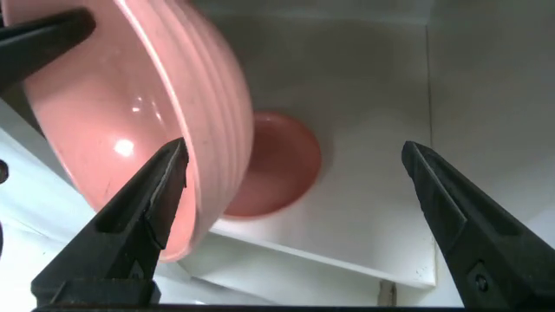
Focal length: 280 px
The spot at pixel <173, 274> is at a depth of 54.9 centimeters.
Looking through the camera, the spot at pixel <364, 69> is about 51.1 centimeters away.
Between the spot at pixel <395, 170> and the spot at pixel <341, 63>, the one lying at greater depth is the spot at pixel <341, 63>.
Relative to the camera, the spot at pixel <455, 108> sits at a depth of 31.5 centimeters.
Straight-line distance, the spot at pixel <395, 170> to the spot at pixel <341, 63>: 25.3 centimeters.
